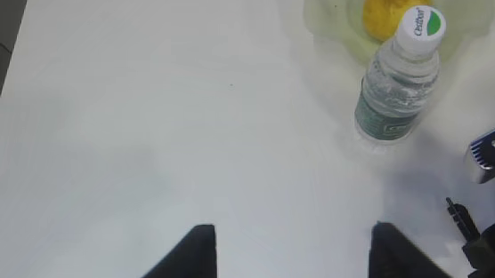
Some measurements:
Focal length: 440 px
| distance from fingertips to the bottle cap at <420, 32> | 23.2 centimeters. |
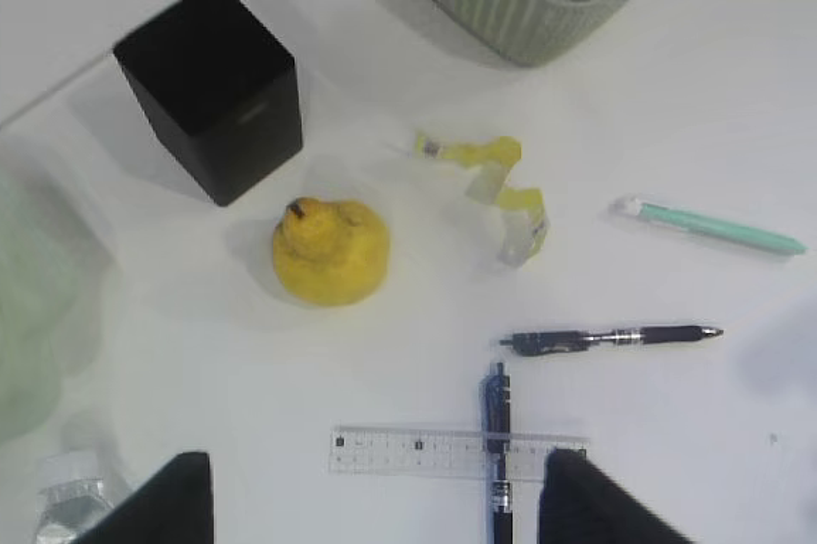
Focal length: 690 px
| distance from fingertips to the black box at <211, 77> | 32.3 centimeters. |
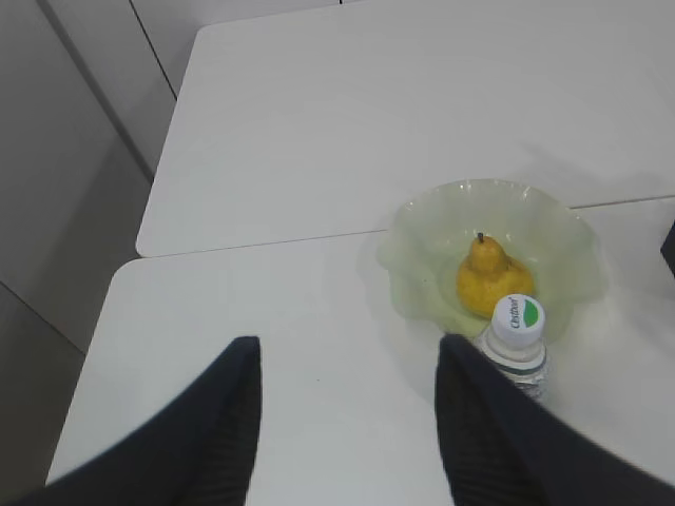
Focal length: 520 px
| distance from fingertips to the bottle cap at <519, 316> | 24.8 centimeters. |
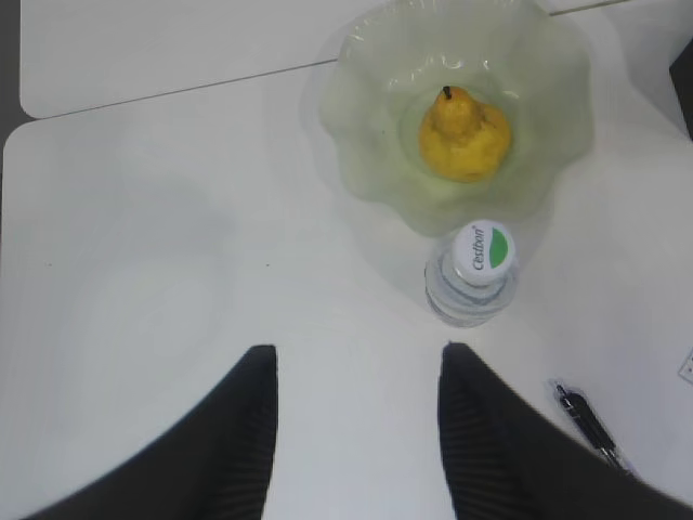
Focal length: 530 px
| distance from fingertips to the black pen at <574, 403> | 34.8 centimeters. |
